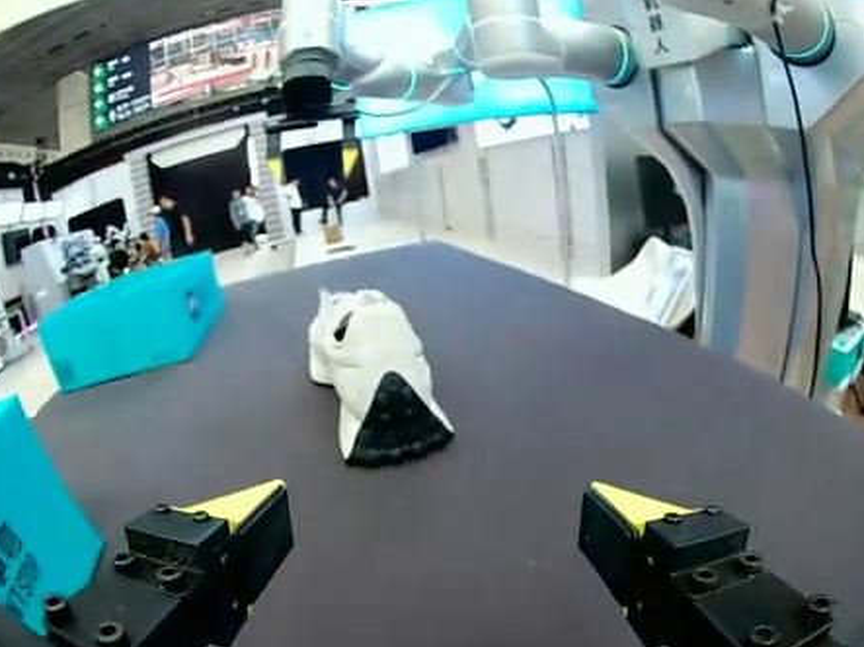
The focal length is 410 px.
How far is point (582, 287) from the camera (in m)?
1.76
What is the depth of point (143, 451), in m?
0.35
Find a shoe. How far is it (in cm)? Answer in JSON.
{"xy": [369, 365], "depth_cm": 28.9}
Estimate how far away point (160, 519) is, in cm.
6.4
